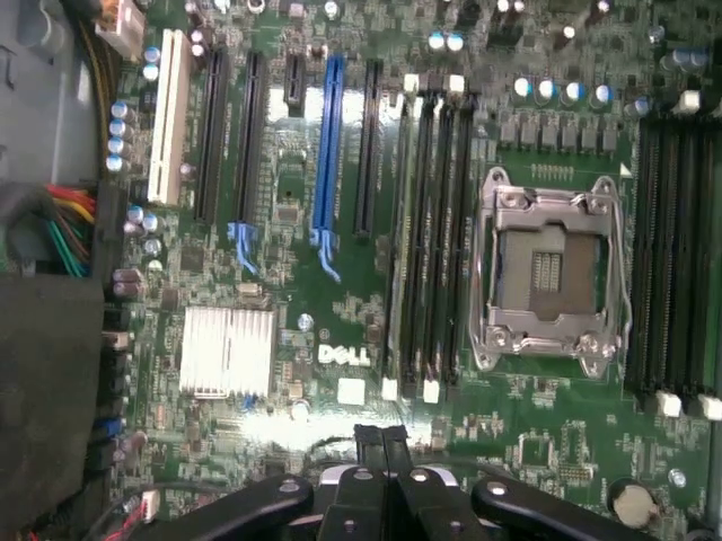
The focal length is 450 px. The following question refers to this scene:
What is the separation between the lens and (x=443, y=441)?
8.88 inches

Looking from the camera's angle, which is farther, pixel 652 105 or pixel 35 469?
pixel 652 105

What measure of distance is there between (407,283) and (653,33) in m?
0.184

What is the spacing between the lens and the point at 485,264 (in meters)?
0.226

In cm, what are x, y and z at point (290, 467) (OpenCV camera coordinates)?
(-3.6, 9.8, 22.6)

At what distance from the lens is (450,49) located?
0.224 meters

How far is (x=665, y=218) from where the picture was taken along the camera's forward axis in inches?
8.89

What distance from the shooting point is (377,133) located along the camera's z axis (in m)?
0.230

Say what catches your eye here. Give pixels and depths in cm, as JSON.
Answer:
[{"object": "green motherboard", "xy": [340, 327], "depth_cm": 22.8}, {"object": "finned silver heatsink", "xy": [228, 353], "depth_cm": 22.3}]

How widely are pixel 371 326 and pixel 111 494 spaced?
0.160 meters

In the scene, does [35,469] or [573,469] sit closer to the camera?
[35,469]

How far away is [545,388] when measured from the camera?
22.6 centimetres

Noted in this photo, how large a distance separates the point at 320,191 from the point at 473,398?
0.428 feet

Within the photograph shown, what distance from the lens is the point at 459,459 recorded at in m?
0.224

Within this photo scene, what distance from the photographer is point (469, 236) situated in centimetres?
22.7

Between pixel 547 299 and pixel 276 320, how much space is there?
13.8 cm

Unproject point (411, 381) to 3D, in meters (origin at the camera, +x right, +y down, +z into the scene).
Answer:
(0.026, 0.053, 0.222)
